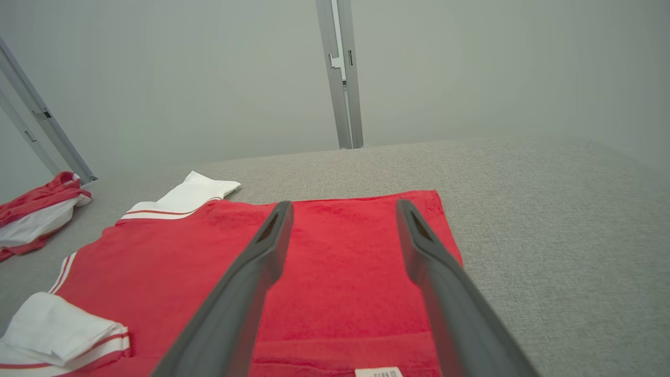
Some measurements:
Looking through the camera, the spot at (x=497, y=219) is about 0.262 metres away.
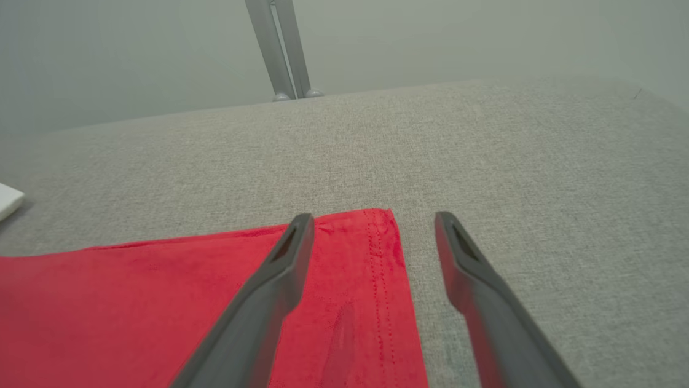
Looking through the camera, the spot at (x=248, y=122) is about 0.302 metres away.
